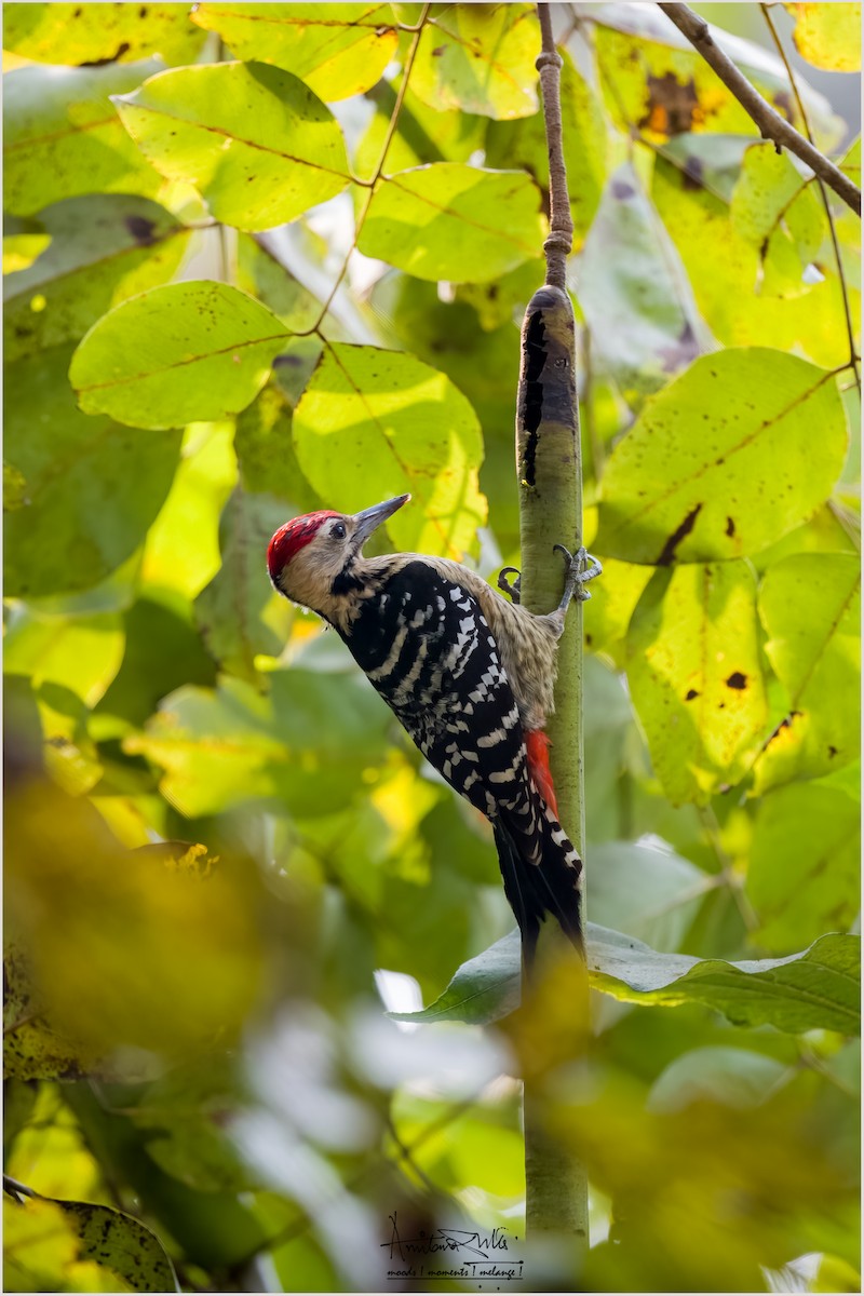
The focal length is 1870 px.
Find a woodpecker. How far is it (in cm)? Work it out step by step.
Position in the image: (454, 686)
Edge pixels: (329, 511), (582, 946)
Size in the image = √((582 - 329)² + (946 - 511)²) = 503 px
Actual size ≈ 17.2 cm
Distance = focal length · actual size / size in the image = 1870 · 17.2 / 503 = 63.9 cm
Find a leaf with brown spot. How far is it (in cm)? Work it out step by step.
Position in the image: (723, 459)
Edge pixels: (596, 547), (835, 383)
Size in the image = √((835 - 596)² + (547 - 383)²) = 290 px
Actual size ≈ 9.8 cm
Distance = focal length · actual size / size in the image = 1870 · 9.8 / 290 = 63.2 cm
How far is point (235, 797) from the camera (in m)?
0.754
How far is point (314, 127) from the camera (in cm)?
61.3
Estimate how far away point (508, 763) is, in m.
0.602
